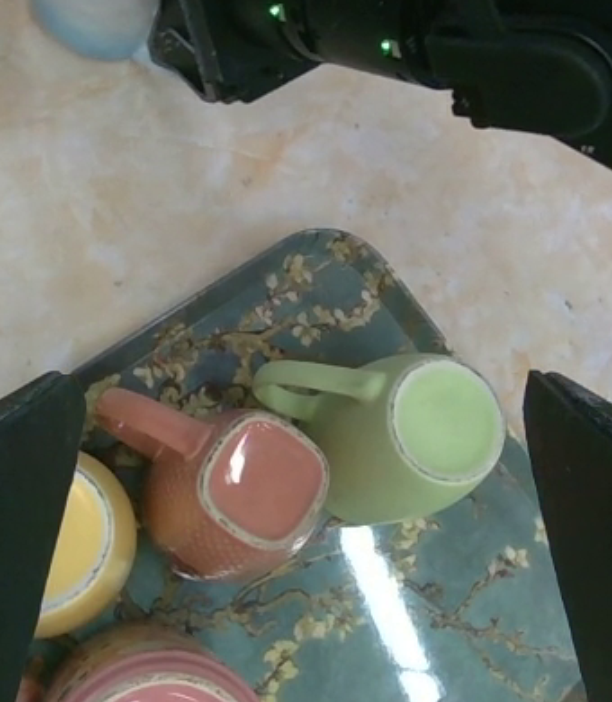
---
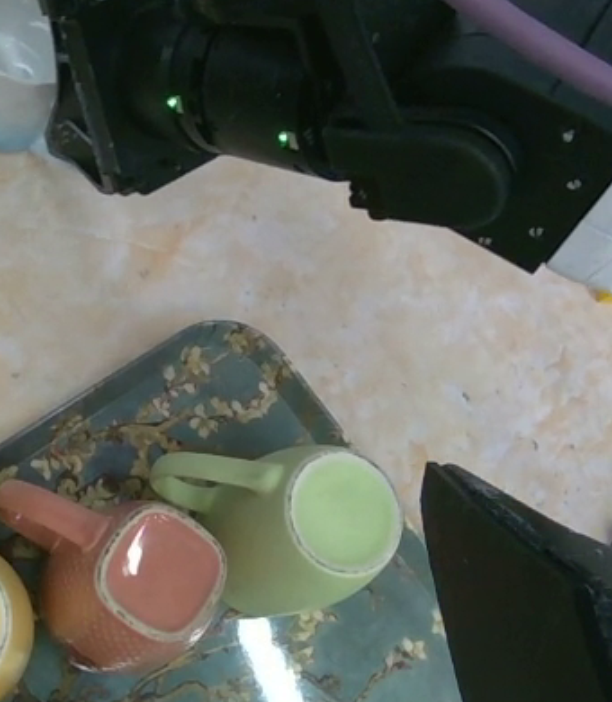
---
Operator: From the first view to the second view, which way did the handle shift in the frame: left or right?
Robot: Left.
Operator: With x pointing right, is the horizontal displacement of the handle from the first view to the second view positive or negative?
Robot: Negative.
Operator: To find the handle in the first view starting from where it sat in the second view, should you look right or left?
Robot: Right.
